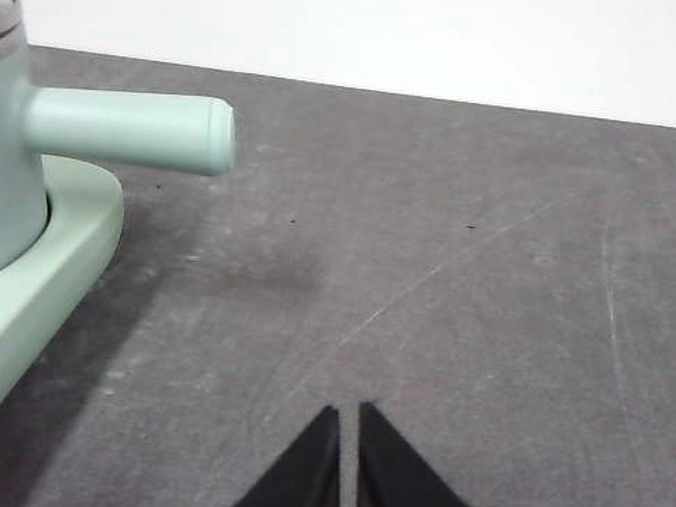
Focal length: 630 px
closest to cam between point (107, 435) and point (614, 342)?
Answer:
point (107, 435)
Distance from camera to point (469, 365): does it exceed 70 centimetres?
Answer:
no
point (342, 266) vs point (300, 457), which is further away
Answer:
point (342, 266)
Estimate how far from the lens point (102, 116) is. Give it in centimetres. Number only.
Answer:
25.6
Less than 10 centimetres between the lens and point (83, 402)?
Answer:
no
